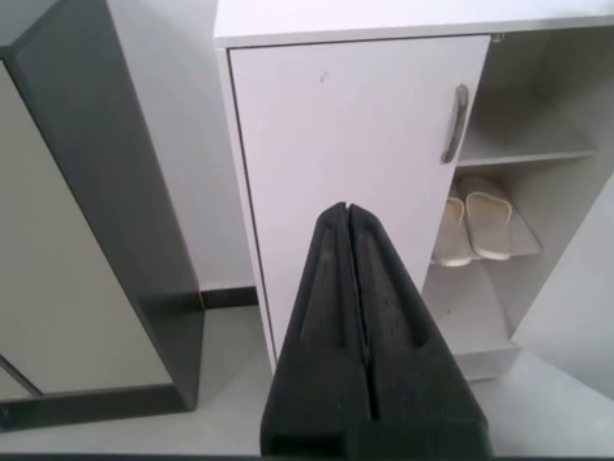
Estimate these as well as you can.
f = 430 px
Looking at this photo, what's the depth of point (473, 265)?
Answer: 38.3 inches
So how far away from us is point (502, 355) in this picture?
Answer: 35.7 inches
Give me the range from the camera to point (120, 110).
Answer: 24.0 inches
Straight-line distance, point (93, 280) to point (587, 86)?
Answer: 28.6 inches
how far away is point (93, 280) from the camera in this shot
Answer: 22.2 inches
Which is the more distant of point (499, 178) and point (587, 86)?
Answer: point (499, 178)
